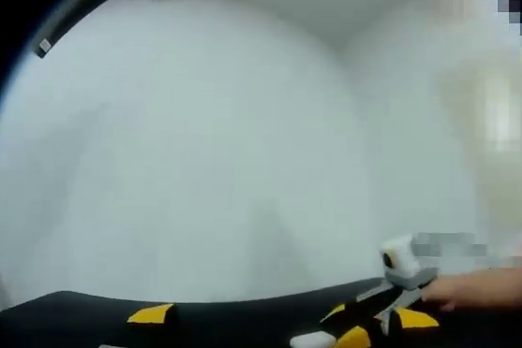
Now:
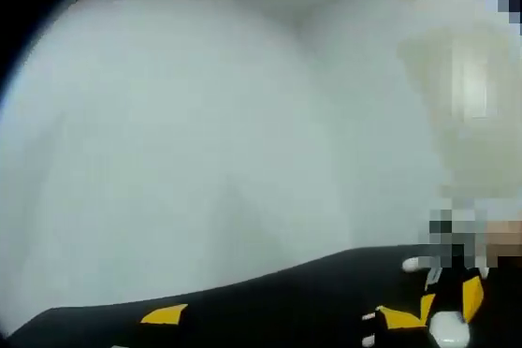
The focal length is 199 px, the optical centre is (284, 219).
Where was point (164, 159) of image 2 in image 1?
[201, 168]
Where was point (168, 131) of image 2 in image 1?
[208, 141]
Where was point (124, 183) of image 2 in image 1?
[159, 187]
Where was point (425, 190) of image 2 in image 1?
[454, 223]
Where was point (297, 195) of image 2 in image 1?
[329, 218]
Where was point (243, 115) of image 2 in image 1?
[283, 133]
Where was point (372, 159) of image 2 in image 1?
[405, 188]
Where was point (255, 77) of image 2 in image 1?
[296, 95]
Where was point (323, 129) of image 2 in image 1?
[359, 154]
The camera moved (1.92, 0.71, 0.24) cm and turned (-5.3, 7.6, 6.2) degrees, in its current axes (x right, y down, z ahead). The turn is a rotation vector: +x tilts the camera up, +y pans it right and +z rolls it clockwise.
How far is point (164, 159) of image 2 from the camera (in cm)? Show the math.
Match in image 1: (201, 168)
Lens distortion: too large to triangulate
Estimated depth ~ 46.3 cm
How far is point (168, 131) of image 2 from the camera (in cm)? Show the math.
Match in image 1: (208, 141)
Lens distortion: too large to triangulate
Estimated depth ~ 47.3 cm
